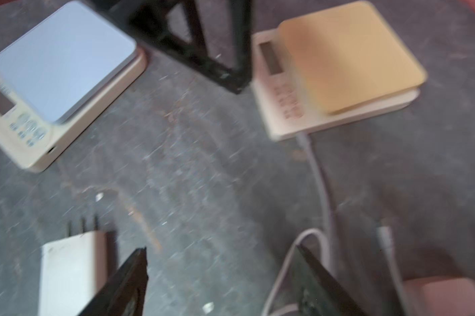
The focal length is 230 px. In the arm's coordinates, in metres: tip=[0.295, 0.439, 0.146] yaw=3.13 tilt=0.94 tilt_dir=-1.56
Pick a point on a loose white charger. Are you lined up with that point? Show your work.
Loose white charger: at (70, 282)
Spot straight below the gripper: (221, 261)
Offset right in the picture ≈ -0.123 m
Offset up in the picture ≈ -0.015 m
Picture right, in the arm's axes = (cos(yaw), sin(yaw)) = (cos(3.13), sin(3.13)) = (-1.000, 0.012)
Picture up, in the arm's axes = (-sin(yaw), cos(yaw)) = (-0.012, -1.000)
Move = offset right * picture right + offset up * picture up = -0.123 * (-1.000, 0.012) + (-0.015) * (-0.012, -1.000) = (0.123, 0.014) m
Goal = tip + move = (0.295, 0.439) + (0.123, 0.014) = (0.418, 0.453) m
Length of the move = sqrt(0.123^2 + 0.014^2) = 0.124 m
Lined up (within 0.02 m)? 0.124 >= 0.02, so no
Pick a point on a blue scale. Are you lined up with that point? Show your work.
Blue scale: at (62, 60)
Spot straight below the gripper: (221, 261)
Offset right in the picture ≈ -0.181 m
Offset up in the picture ≈ 0.190 m
Picture right, in the arm's axes = (cos(yaw), sin(yaw)) = (cos(3.13), sin(3.13)) = (-1.000, 0.012)
Picture up, in the arm's axes = (-sin(yaw), cos(yaw)) = (-0.012, -1.000)
Move = offset right * picture right + offset up * picture up = -0.181 * (-1.000, 0.012) + 0.190 * (-0.012, -1.000) = (0.179, -0.192) m
Goal = tip + move = (0.295, 0.439) + (0.179, -0.192) = (0.474, 0.247) m
Length of the move = sqrt(0.179^2 + (-0.192)^2) = 0.262 m
Lined up (within 0.02 m)? 0.262 >= 0.02, so no
